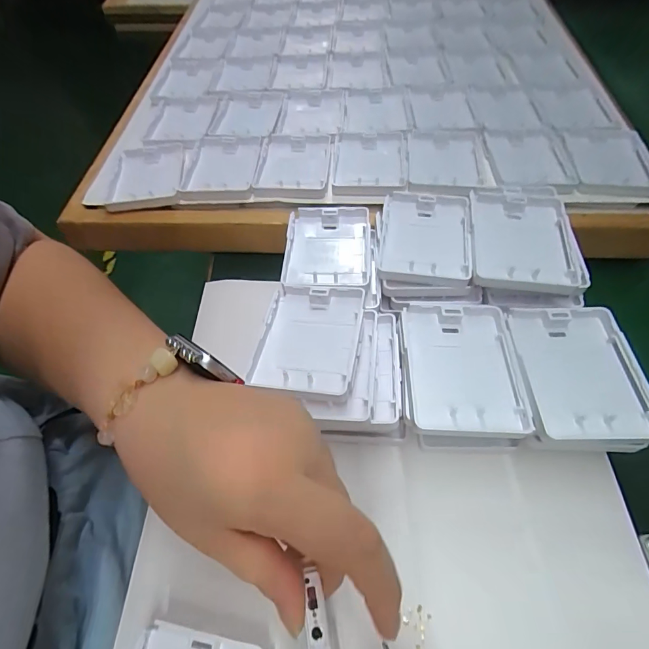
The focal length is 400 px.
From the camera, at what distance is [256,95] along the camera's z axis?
1.524ft

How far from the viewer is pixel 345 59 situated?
1.677ft

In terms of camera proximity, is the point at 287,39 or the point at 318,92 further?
the point at 287,39

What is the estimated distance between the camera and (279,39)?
0.574m

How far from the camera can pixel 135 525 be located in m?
0.297

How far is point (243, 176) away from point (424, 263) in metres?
0.240

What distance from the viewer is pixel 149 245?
38.2 cm

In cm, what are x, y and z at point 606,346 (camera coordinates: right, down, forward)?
(17.9, 1.4, 25.5)

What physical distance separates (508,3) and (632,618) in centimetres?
74.8

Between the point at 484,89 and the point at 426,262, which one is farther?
the point at 484,89

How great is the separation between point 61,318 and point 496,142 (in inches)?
16.09

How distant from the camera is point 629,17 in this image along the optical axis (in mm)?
721

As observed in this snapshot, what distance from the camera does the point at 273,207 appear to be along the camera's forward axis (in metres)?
0.369

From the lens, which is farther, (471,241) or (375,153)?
(375,153)

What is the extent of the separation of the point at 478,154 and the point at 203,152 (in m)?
0.278

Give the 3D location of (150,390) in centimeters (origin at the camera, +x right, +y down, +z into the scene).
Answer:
(-8.2, 3.1, 18.4)

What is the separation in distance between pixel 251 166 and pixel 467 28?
400mm

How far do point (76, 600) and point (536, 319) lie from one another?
35.1 centimetres

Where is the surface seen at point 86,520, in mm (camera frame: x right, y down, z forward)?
(-171, 141, 279)

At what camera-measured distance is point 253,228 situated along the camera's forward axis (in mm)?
360

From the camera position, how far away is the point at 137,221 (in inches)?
14.47

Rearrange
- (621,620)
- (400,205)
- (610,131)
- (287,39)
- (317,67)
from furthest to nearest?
1. (287,39)
2. (317,67)
3. (610,131)
4. (400,205)
5. (621,620)

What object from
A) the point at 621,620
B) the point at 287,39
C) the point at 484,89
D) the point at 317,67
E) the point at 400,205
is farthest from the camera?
the point at 287,39
